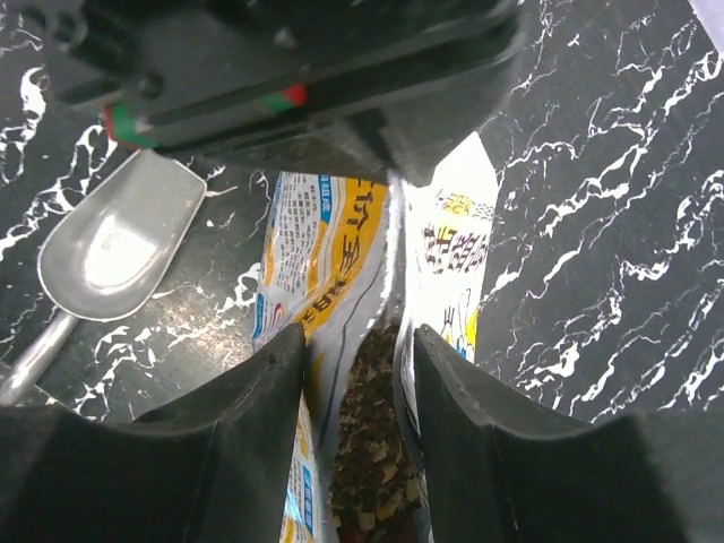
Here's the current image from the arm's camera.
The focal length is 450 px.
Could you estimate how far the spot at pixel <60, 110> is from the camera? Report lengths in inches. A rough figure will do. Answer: About 13 inches
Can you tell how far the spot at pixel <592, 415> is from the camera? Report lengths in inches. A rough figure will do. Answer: About 20 inches
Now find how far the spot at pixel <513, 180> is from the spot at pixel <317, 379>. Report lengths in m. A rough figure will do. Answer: About 0.36 metres
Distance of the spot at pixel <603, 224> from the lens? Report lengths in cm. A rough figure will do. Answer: About 47 centimetres
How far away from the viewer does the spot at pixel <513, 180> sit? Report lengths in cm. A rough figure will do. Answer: About 44 centimetres
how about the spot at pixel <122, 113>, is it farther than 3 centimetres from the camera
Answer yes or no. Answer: Yes
